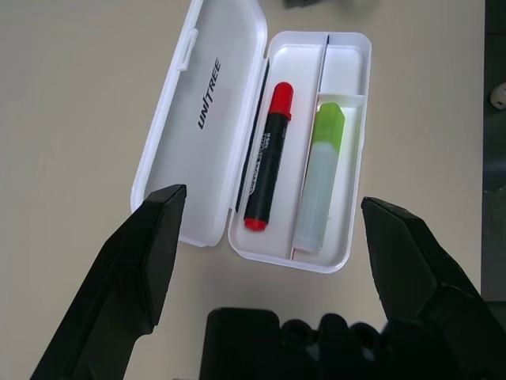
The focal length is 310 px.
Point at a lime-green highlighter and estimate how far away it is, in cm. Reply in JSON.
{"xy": [322, 176], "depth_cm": 22.2}
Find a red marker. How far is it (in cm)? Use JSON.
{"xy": [267, 156], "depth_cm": 23.6}
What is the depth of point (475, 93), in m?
0.229
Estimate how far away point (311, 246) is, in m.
0.214
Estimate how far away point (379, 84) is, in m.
0.251
